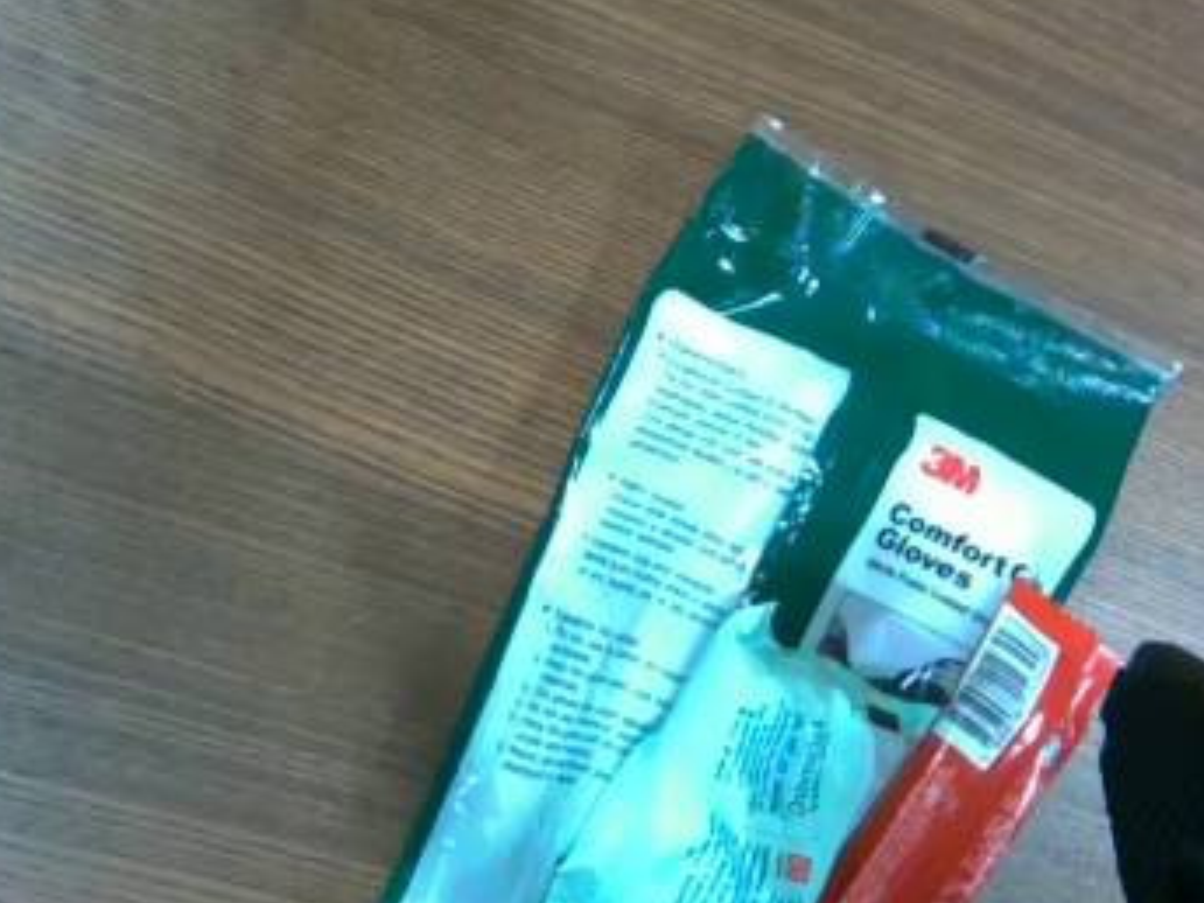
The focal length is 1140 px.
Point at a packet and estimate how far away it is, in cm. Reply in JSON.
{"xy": [957, 803], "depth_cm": 23.8}
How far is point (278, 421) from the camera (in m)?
0.265
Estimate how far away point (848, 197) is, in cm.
27.5
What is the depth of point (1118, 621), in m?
0.302
